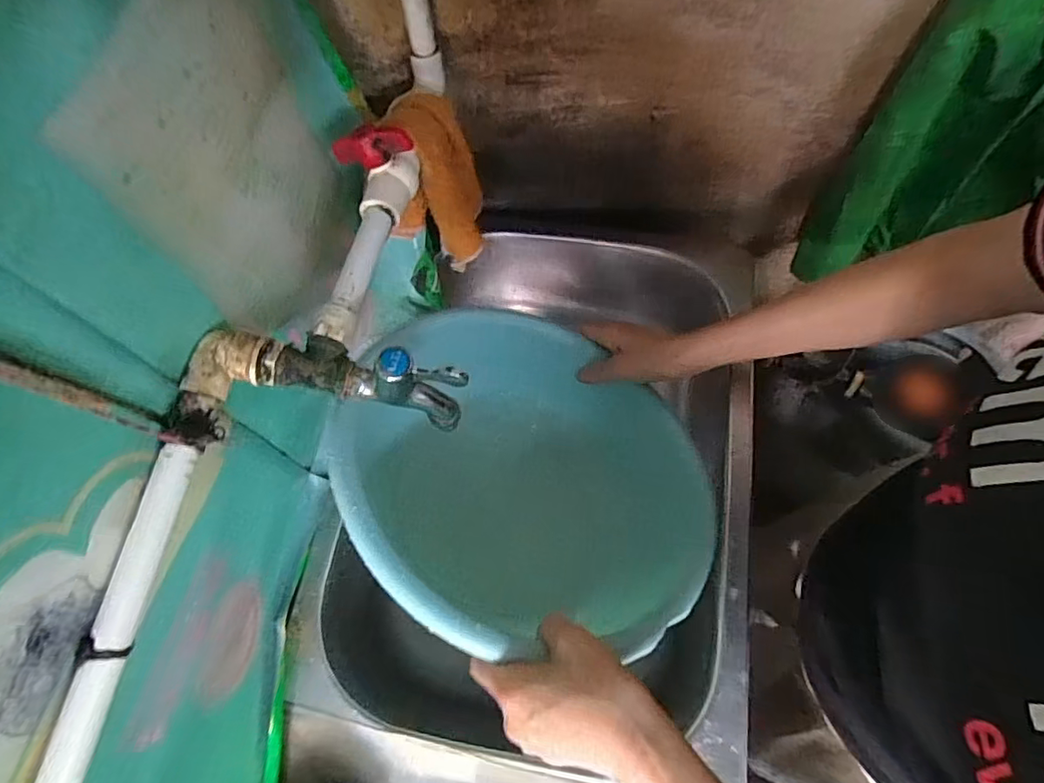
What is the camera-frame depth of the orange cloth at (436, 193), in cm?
48.3
